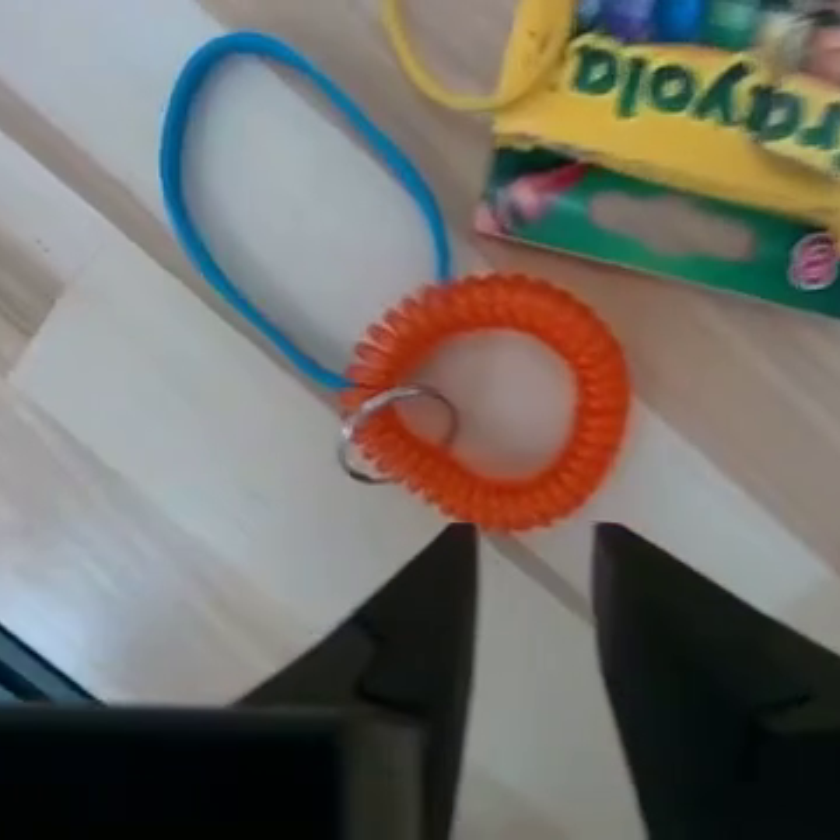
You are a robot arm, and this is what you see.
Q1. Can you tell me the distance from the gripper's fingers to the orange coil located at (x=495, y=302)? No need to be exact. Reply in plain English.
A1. The distance from the fingertips to the orange coil located at (x=495, y=302) is 5 cm.

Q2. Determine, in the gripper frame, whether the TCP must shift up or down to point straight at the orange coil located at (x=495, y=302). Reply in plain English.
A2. For pointing at the orange coil located at (x=495, y=302), the required vertical shift in the gripper's frame is up.

